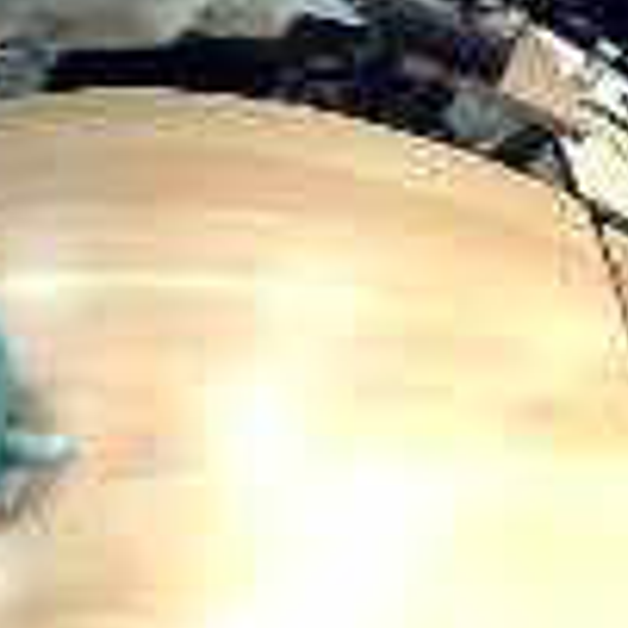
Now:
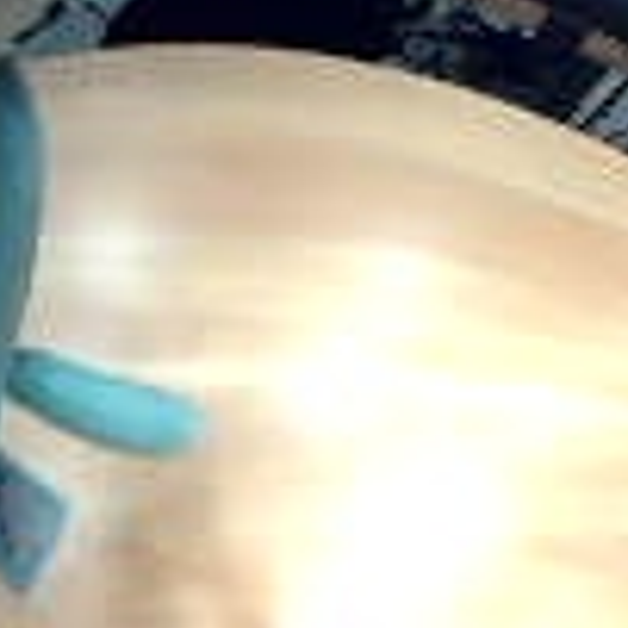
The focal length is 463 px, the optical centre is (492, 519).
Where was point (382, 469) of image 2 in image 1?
[233, 332]
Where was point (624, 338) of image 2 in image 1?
[424, 259]
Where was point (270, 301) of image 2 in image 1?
[165, 239]
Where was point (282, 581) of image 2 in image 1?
[162, 397]
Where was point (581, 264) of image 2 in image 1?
[390, 213]
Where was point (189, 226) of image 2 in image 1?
[116, 199]
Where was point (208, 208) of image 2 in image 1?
[128, 188]
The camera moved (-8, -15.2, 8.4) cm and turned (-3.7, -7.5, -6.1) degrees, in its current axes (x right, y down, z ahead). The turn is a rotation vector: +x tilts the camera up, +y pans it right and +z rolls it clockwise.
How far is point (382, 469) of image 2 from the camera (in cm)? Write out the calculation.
In image 1: (233, 332)
Lens distortion: too large to triangulate
Depth by eye ≈ 23.2 cm
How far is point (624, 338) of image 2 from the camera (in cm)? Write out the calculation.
In image 1: (424, 259)
Lens distortion: too large to triangulate
Depth by eye ≈ 31.6 cm
